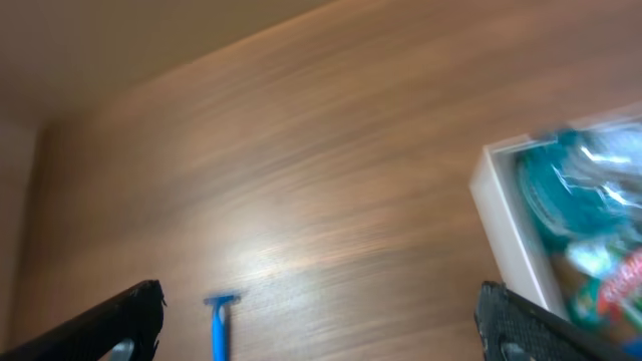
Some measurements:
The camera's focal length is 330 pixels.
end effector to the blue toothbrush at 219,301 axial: 22.2 cm
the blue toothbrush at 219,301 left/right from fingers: 12.6 cm left
